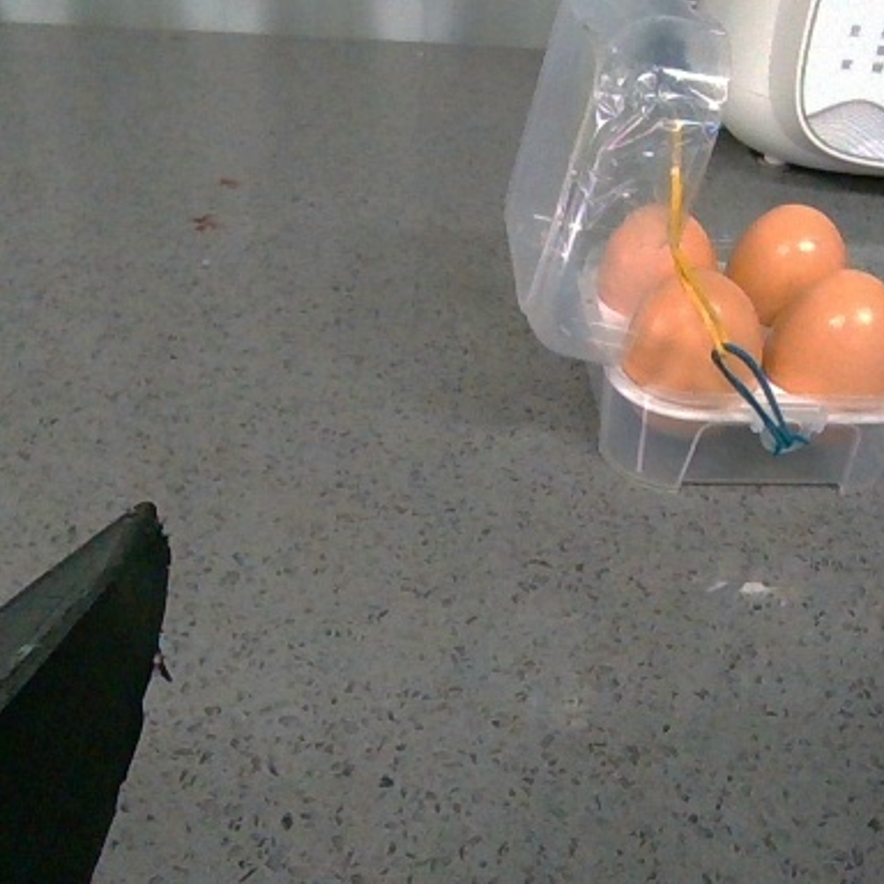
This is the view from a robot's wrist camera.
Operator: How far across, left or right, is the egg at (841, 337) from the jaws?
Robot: 10.2 cm right, more or less.
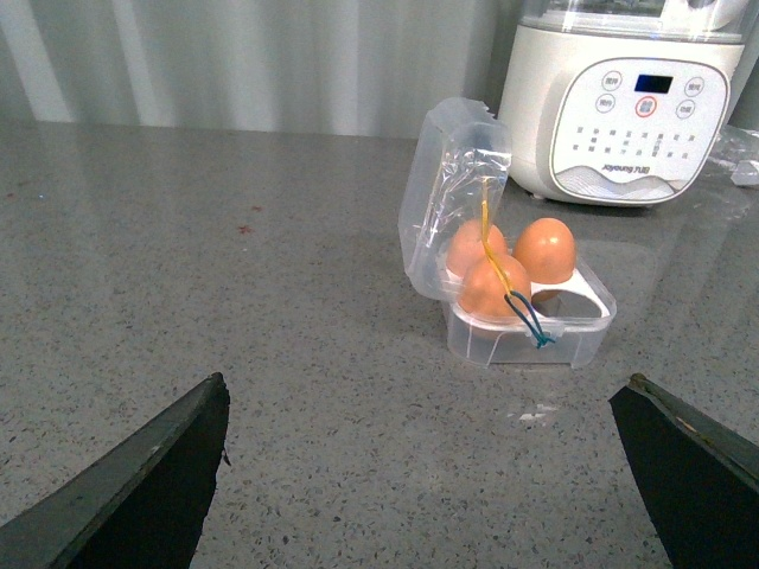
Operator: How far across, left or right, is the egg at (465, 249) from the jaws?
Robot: 4.0 cm right, more or less.
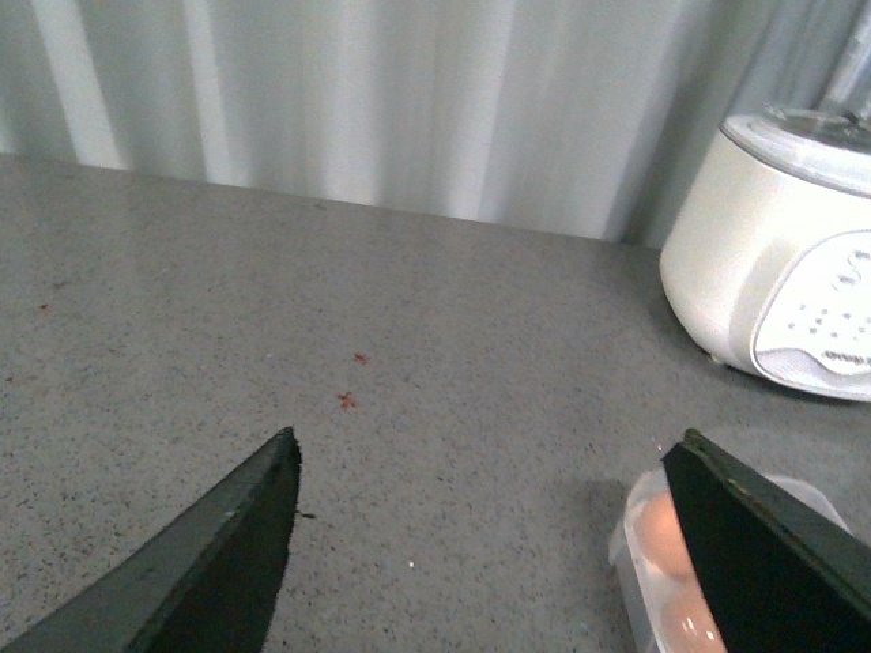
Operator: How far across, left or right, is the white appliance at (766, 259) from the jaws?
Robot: 22.7 cm right, more or less.
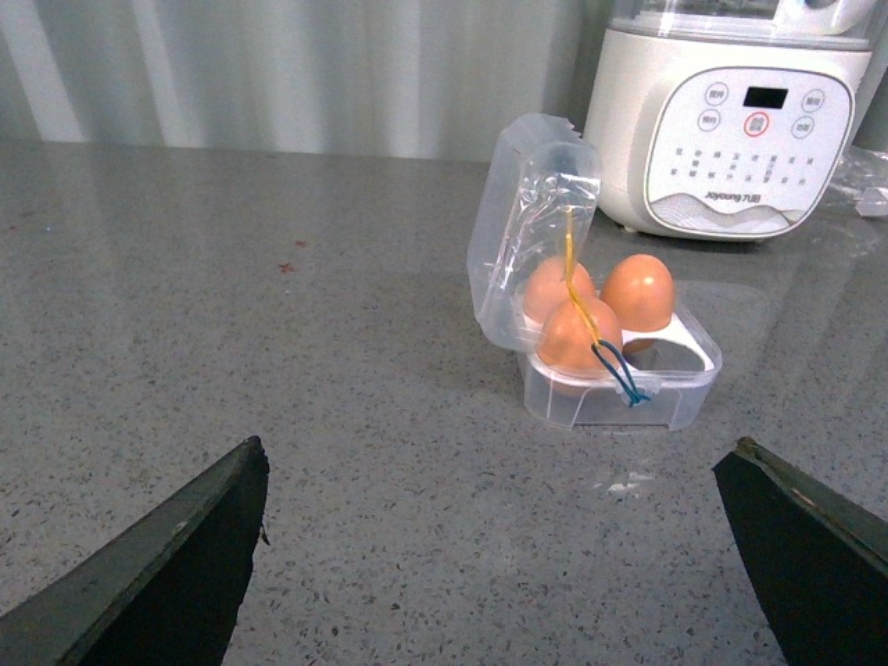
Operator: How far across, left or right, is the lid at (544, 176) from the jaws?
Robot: 3.1 cm right, more or less.
